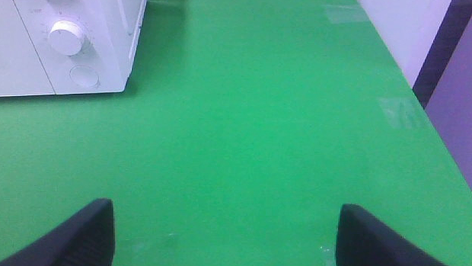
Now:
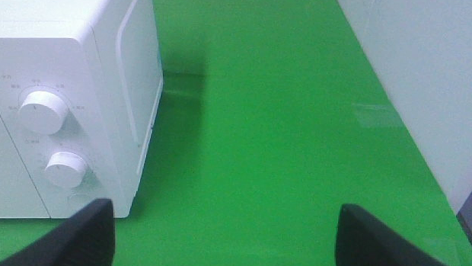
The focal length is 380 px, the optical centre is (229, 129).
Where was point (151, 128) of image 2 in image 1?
[140, 27]
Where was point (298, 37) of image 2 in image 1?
out of view
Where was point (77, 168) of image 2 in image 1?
[76, 33]
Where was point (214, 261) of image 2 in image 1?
[200, 122]
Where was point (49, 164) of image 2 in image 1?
[52, 30]
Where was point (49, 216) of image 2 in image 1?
[54, 92]
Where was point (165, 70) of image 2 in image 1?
out of view
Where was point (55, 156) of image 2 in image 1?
[57, 24]
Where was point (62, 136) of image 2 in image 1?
[61, 3]
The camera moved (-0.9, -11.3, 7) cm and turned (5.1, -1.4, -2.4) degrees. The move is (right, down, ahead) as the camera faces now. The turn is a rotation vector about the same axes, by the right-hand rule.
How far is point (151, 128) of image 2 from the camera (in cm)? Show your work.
Match in image 1: (140, 27)
Lens distortion: small
Without the rotation = (140, 27) rotated by (-5.1, 1.4, 2.4) degrees = (155, 60)
Parallax in y = 60 − 128 = -68 px
Pixels from centre = 60 − 129 = -69 px
Depth = (focal length × move down − pixels from centre × move ahead) ÷ parallax = (380 × (-11.3) − (-69) × 7) ÷ (-68) = (-4294 − (-483)) ÷ (-68) = -3811 ÷ (-68) = 56.0 cm
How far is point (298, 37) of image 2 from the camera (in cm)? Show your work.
Match in image 1: out of view, so can't triangulate
Depth ≈ 81.2 cm
